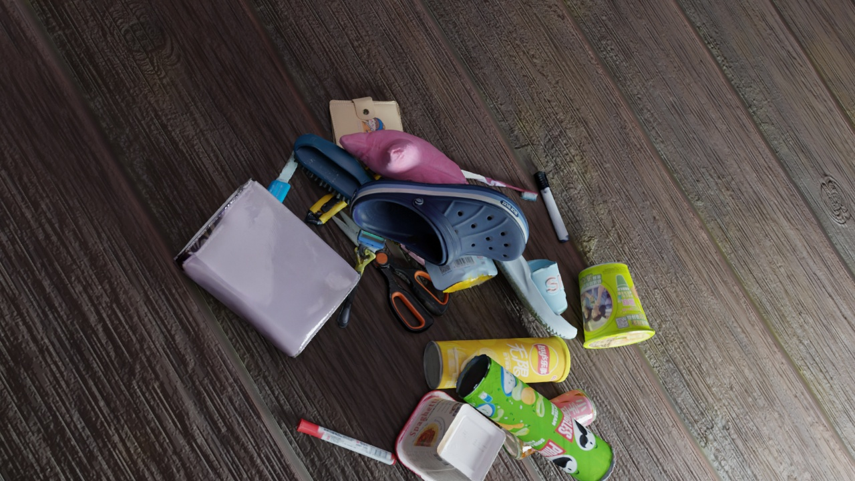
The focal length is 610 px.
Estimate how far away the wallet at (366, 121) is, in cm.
96.8
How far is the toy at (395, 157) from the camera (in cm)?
86.7
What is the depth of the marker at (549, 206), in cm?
105.5
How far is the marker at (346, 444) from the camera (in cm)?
83.7
